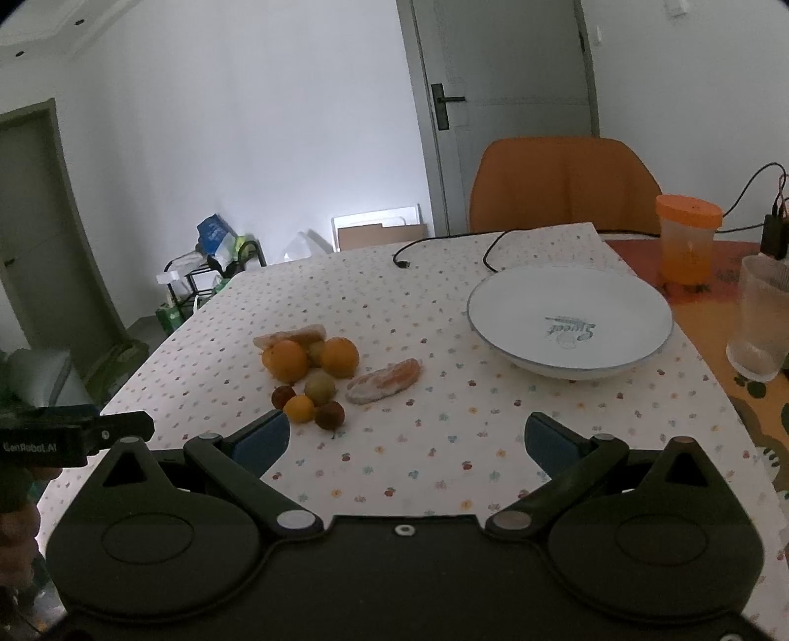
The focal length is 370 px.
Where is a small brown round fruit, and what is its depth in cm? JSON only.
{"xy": [330, 417], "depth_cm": 28.3}
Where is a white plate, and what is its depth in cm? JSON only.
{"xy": [562, 321], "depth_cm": 35.9}
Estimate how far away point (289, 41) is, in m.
1.360
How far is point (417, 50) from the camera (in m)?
1.343
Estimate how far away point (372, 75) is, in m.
1.449
